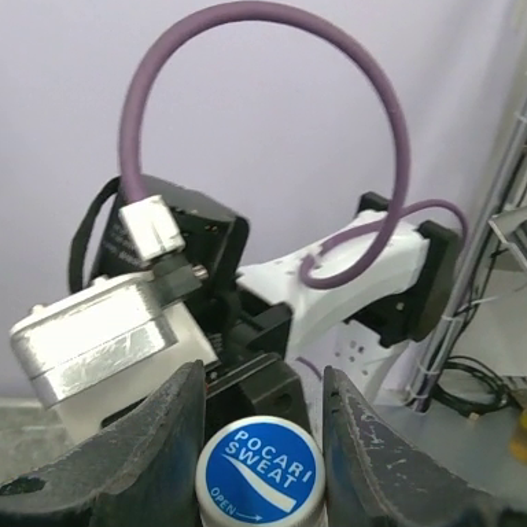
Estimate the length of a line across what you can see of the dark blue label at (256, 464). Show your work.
True size ≈ 2.2 cm
Edges: (239, 429), (283, 517)
Size in the image = √((283 - 239)² + (517 - 429)²) = 98 px
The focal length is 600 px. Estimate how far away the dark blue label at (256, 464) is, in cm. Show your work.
Depth = focal length · true size / size in the image = 600 · 2.2 / 98 = 13.5 cm
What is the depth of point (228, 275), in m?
0.310
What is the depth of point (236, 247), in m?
0.305
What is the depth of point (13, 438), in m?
0.806
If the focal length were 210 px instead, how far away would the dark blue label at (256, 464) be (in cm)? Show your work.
Depth = focal length · true size / size in the image = 210 · 2.2 / 98 = 4.7 cm
